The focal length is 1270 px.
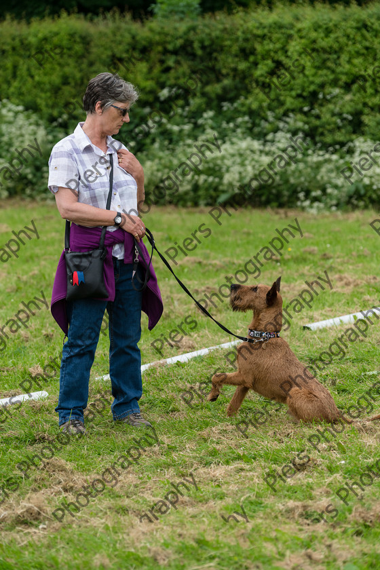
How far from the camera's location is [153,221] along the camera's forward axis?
22703mm

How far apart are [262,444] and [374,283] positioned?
24.9 feet

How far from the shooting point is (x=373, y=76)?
83.0 ft

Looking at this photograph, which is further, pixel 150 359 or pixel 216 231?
pixel 216 231

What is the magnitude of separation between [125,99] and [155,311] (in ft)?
5.67

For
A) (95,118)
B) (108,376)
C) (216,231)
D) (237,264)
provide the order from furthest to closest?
(216,231), (237,264), (108,376), (95,118)

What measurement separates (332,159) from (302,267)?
779cm

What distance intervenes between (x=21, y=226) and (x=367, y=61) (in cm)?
791

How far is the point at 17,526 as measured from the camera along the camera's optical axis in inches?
256

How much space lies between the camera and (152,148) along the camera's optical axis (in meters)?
27.1

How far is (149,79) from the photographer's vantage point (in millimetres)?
28500

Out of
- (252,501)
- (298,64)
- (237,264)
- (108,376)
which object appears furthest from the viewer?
(298,64)

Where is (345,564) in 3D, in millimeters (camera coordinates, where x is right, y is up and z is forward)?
(681, -1221, 5539)

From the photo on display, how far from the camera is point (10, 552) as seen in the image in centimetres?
598

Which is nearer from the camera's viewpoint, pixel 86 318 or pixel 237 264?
pixel 86 318

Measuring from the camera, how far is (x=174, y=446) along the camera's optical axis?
27.2 feet

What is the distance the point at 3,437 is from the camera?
8.87 metres

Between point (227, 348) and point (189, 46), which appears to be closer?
point (227, 348)

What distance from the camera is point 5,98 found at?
100 feet

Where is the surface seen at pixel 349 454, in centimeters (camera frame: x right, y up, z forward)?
(95, -101, 754)

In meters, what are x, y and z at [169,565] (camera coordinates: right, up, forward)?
(-0.09, -1.25, 5.65)

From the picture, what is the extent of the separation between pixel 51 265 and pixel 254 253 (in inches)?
118

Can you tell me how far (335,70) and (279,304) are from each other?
58.4 ft
